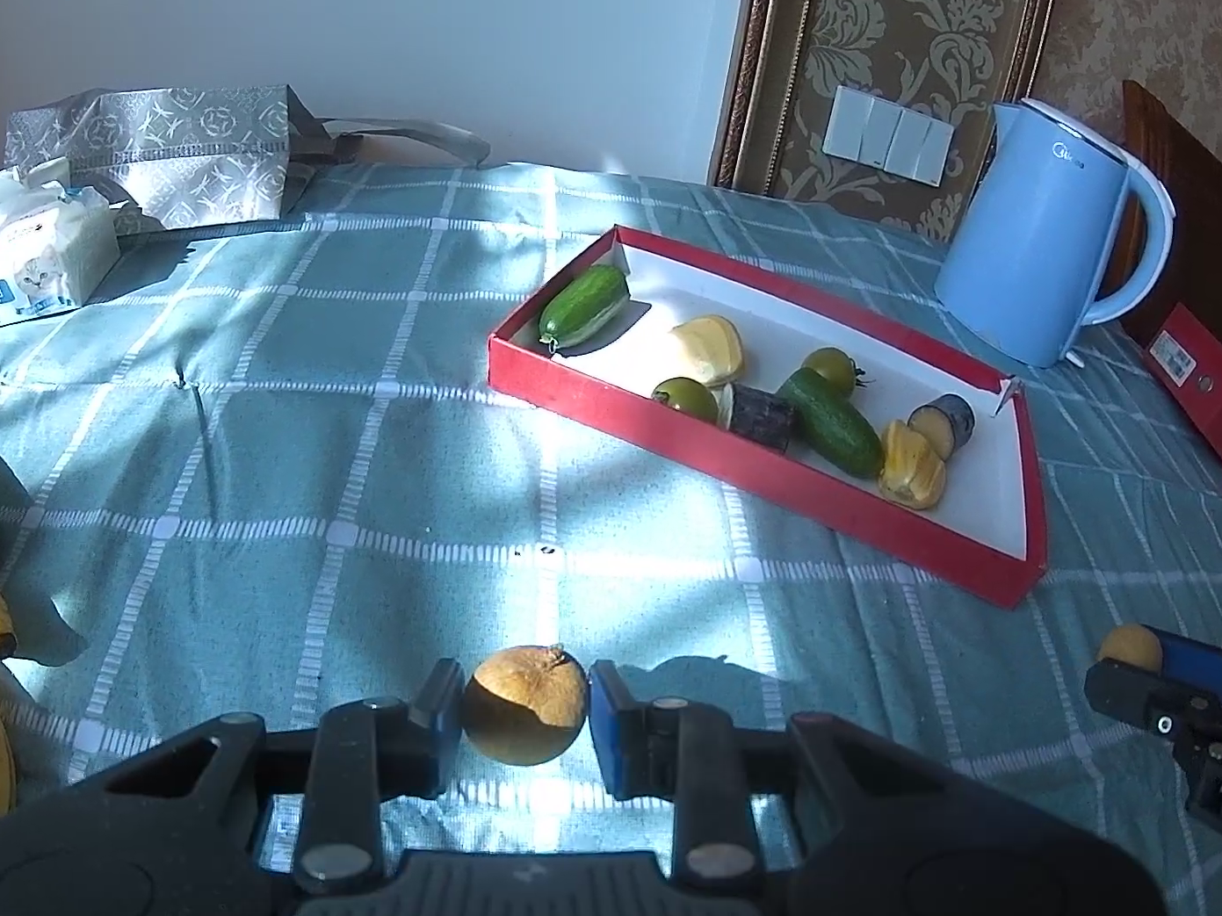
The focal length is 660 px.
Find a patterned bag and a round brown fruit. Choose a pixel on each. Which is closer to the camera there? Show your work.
Patterned bag: at (151, 155), depth ~ 42.2 cm
Round brown fruit: at (524, 706), depth ~ 13.6 cm
Comparison: 13.6 < 42.2
Closer: round brown fruit
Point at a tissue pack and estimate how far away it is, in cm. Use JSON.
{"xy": [19, 256], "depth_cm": 34.1}
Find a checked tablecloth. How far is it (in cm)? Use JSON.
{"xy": [340, 450], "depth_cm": 30.6}
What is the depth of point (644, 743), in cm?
10.2
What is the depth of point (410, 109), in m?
0.645
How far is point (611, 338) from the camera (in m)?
0.388
